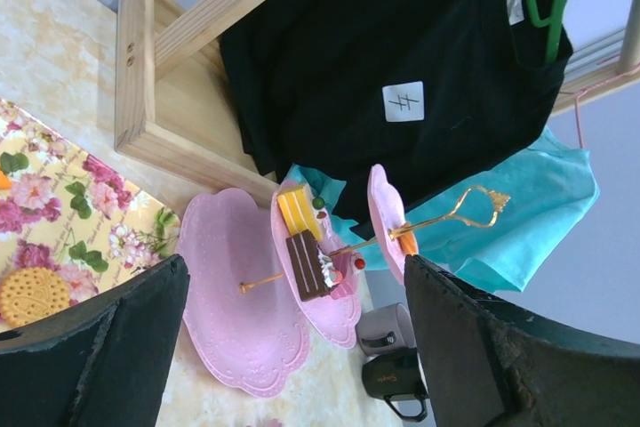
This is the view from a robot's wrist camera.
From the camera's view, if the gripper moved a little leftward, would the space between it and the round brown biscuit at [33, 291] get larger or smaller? smaller
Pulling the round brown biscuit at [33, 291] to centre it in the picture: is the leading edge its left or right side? right
